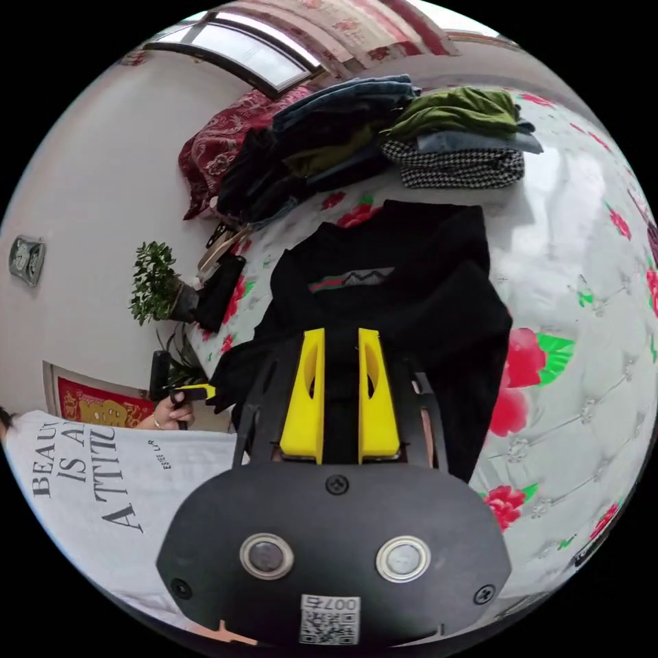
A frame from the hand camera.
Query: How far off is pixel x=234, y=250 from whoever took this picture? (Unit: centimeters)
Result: Approx. 74.8 centimeters.
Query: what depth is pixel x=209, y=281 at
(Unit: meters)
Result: Approx. 0.623 meters.
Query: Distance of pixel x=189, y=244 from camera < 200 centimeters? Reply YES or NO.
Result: YES.
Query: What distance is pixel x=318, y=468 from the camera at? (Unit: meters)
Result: Approx. 0.048 meters.
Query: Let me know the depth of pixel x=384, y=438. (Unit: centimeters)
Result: Approx. 6.1 centimeters.
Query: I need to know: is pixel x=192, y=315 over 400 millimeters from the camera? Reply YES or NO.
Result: YES.
